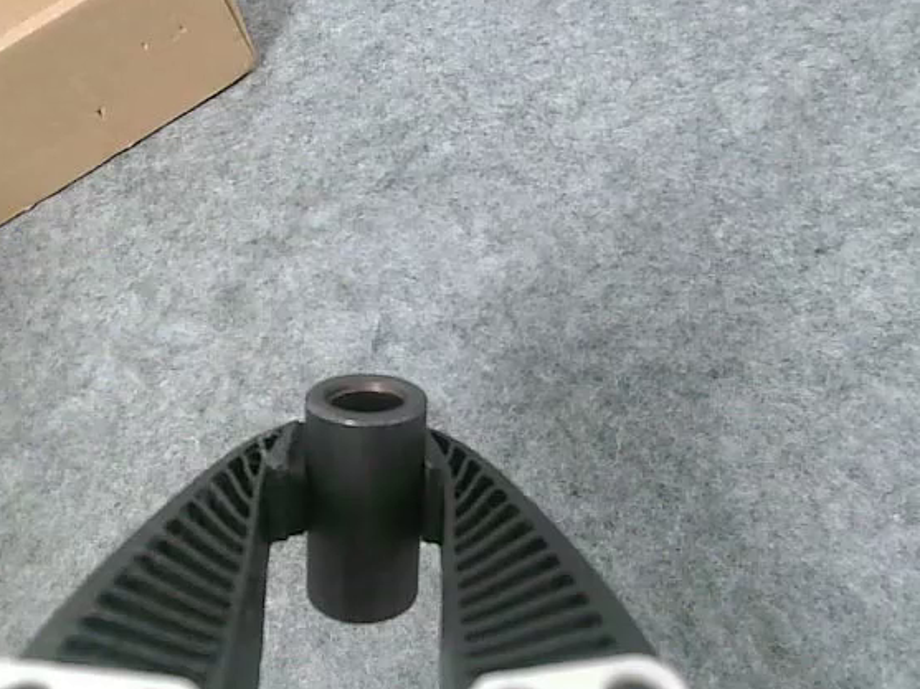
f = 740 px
Tell me how far it is between the box at x=30, y=93 and the upright dark sleeve at x=362, y=506. In millimetres, please. Format: JSON -> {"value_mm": 248}
Which is the closer of the two, the box or the upright dark sleeve? Format: JSON -> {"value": "upright dark sleeve"}
Please work out how wide the upright dark sleeve is. In millimetres, please. Format: JSON -> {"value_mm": 19}
how big is the upright dark sleeve lengthwise
In millimetres, please. Format: JSON -> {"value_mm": 42}
